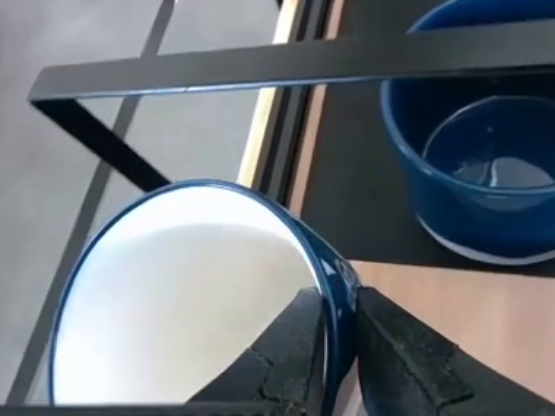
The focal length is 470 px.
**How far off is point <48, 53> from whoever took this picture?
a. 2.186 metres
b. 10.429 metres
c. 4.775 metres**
a

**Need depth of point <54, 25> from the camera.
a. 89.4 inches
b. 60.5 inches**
a

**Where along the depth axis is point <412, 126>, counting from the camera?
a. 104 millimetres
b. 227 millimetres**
b

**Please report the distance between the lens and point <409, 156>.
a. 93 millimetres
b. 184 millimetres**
b

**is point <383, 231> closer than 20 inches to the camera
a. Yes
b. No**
a

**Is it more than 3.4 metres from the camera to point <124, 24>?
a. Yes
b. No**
b

